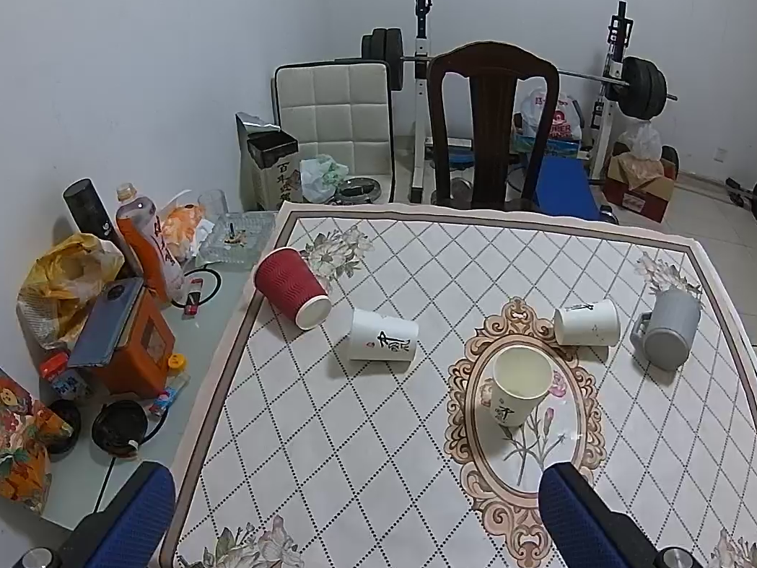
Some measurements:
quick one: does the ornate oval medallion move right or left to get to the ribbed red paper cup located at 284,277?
left

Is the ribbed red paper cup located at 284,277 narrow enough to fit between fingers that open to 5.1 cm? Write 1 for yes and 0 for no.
0

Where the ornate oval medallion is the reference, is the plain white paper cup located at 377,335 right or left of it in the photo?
left

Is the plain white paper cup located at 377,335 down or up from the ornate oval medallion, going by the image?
up

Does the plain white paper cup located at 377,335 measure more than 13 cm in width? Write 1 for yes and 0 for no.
0

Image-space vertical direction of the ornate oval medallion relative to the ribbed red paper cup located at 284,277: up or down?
down

